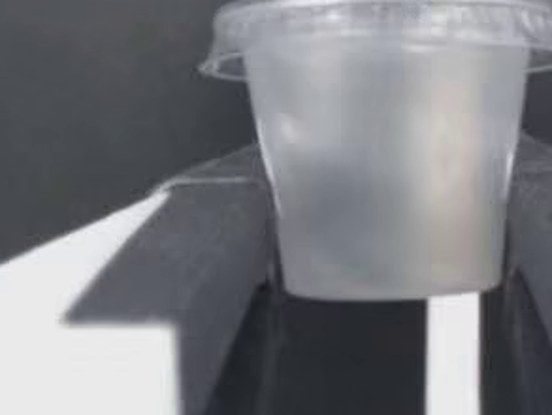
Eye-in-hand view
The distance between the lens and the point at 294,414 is 8.4 in.
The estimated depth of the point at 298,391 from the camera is 8.4 in.
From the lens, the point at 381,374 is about 8.3 in away.
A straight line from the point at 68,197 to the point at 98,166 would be 0.3 in long.
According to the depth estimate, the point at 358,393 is 8.3 in from the camera.
